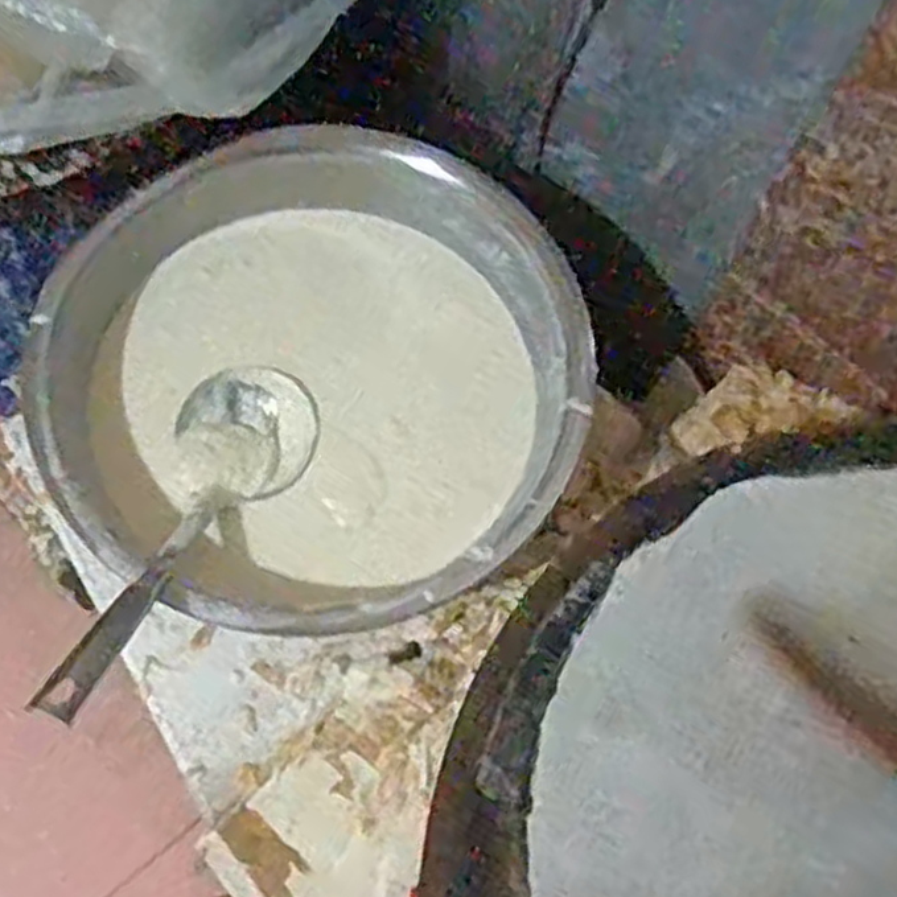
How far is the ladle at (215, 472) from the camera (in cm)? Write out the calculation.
Edge pixels: (252, 366), (67, 725)
Actual span ≈ 27.2 cm
Span in pixels = √((252 − 67)² + (725 − 366)²) = 404 px
Focal length ≈ 1010 px
Distance = focal length × actual span / span in pixels = 1010 × 27.2 / 404 = 68.0 cm
